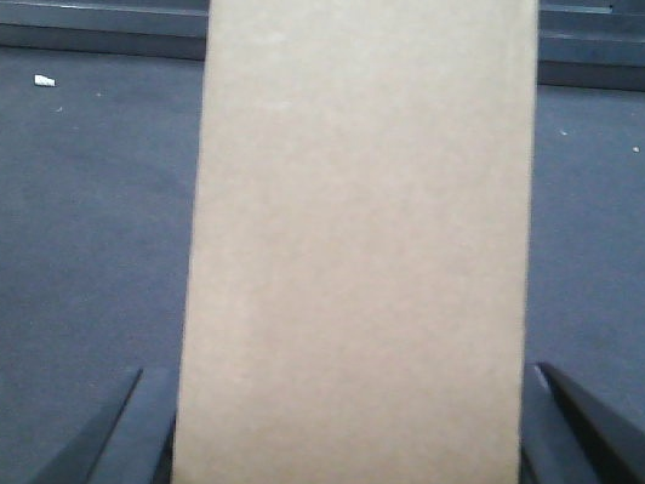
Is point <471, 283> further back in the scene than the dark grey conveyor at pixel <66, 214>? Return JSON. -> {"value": false}
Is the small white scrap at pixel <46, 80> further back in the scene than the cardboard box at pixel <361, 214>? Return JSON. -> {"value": true}
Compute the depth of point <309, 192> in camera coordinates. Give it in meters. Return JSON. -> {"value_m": 0.085}
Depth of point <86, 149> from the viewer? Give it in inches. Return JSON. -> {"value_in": 32.0}
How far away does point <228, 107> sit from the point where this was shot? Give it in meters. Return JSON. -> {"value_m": 0.087}
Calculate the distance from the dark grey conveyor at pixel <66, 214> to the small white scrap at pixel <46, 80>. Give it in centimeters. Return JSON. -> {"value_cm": 43.0}
